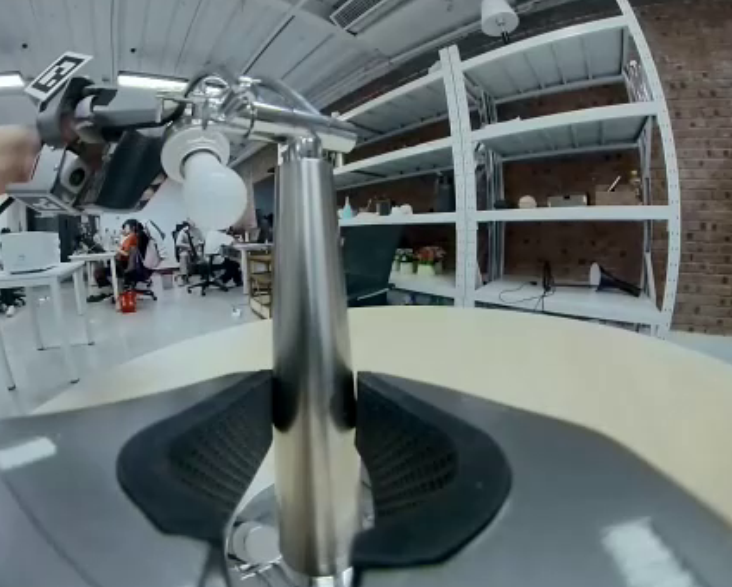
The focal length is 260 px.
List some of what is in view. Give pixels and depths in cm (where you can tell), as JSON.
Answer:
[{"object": "upright post", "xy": [315, 328], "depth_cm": 9.7}, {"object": "bulb", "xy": [211, 185]}]

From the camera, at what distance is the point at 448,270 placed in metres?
1.94

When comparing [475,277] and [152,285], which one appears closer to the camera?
[475,277]

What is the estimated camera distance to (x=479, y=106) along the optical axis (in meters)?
1.51

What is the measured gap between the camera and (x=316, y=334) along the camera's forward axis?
98mm

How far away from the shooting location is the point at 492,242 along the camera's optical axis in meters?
1.68

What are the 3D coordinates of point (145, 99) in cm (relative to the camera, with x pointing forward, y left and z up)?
(11.6, 16.0, 14.2)

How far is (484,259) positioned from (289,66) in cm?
275.0

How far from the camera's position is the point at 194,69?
173.4cm

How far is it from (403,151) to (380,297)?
897 mm

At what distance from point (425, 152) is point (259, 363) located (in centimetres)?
143.4

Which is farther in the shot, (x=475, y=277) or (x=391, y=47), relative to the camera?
(x=391, y=47)

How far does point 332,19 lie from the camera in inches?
51.47

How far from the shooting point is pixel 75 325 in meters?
1.75

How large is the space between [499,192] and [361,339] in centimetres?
158.9

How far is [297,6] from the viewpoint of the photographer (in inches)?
44.16

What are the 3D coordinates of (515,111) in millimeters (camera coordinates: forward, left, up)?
(1428, -1070, 1160)

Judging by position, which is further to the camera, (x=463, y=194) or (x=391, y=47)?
(x=391, y=47)
